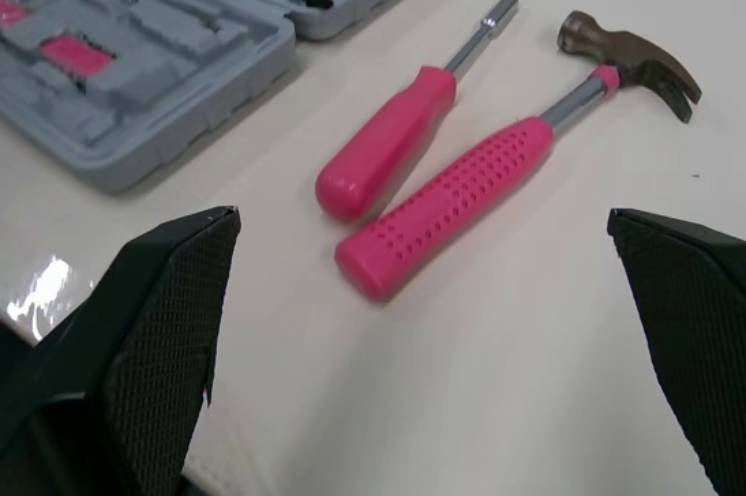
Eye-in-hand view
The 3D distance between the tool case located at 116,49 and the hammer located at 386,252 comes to 19.1 cm.
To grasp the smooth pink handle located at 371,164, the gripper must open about 2.3 cm.
